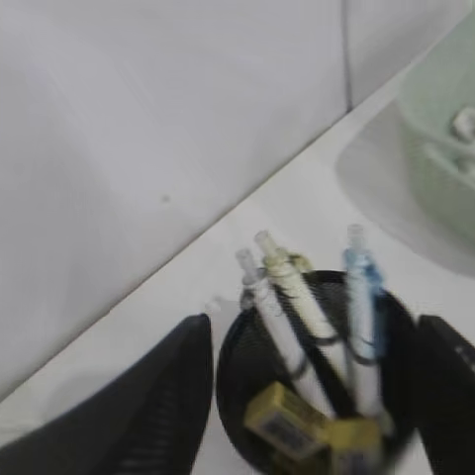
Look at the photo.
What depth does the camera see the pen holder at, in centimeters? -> 19.7
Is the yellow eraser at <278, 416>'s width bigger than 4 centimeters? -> No.
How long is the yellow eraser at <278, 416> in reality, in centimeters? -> 3.2
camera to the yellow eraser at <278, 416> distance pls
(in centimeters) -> 18.3
